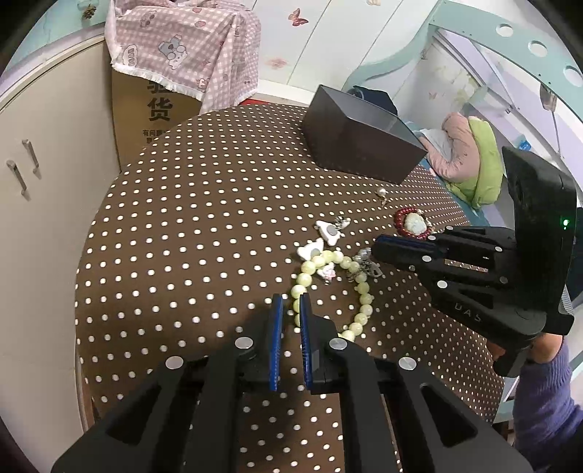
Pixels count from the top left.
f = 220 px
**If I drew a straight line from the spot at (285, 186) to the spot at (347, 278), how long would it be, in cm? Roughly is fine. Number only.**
10

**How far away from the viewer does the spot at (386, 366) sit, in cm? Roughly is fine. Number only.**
7

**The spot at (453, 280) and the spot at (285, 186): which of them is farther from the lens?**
spot at (285, 186)

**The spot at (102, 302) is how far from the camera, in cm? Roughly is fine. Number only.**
10

